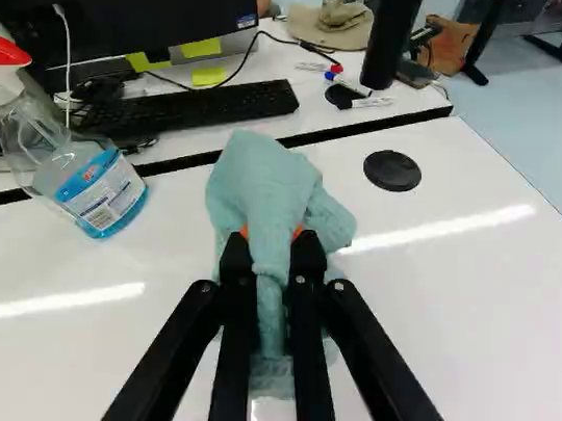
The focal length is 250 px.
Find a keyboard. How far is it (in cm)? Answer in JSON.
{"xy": [199, 113], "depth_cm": 50.0}
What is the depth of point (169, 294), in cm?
31.5
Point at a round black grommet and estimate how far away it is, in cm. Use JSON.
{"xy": [392, 169], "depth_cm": 41.3}
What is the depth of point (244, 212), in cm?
14.8
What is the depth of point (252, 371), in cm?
10.9
